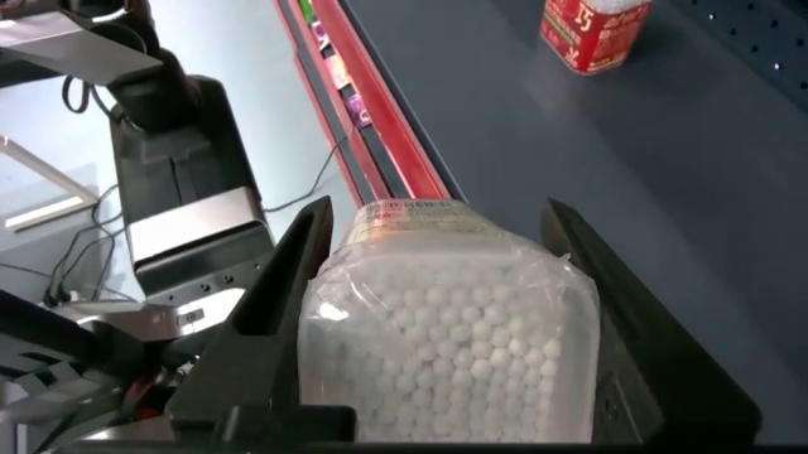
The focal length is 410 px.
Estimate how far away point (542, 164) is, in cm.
33.4
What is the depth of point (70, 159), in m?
1.600
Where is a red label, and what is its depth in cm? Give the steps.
Position in the image: (590, 37)
Edges: (543, 35), (633, 39)
Size in pixels = √((633 - 543)² + (39 - 35)²) = 90 px
Physical size ≈ 7.9 cm
Distance from the camera = focal length × physical size / size in pixels = 410 × 7.9 / 90 = 36.0 cm
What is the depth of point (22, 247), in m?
1.468
